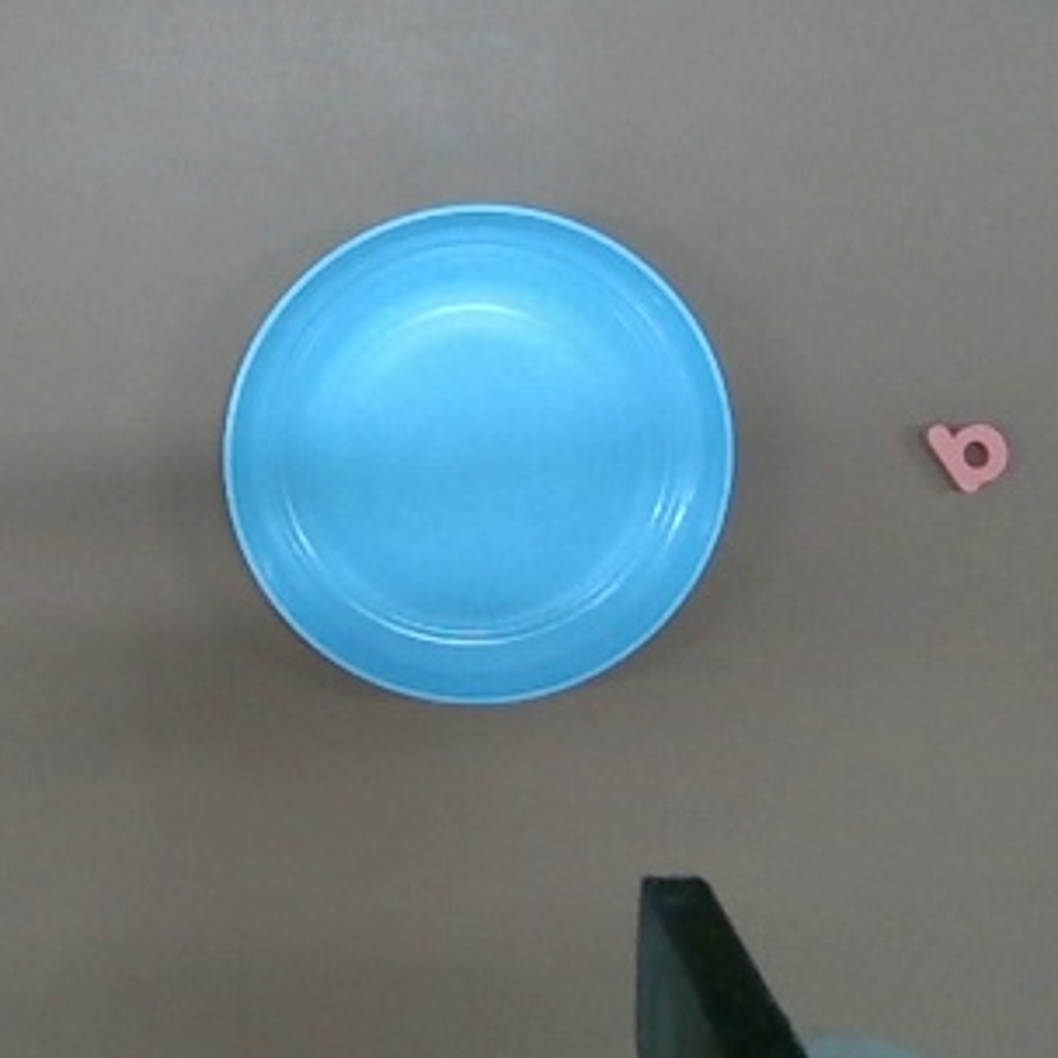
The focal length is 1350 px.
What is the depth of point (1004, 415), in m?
0.547
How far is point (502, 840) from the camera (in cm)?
57.3
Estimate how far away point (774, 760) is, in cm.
56.7
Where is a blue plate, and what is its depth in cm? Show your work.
Position in the image: (478, 415)
Edges: (224, 454), (732, 454)
Apparent size = 732 − 224 = 508 px
Physical size ≈ 19.8 cm
Depth = focal length × physical size ÷ apparent size = 1350 × 19.8 ÷ 508 = 52.6 cm
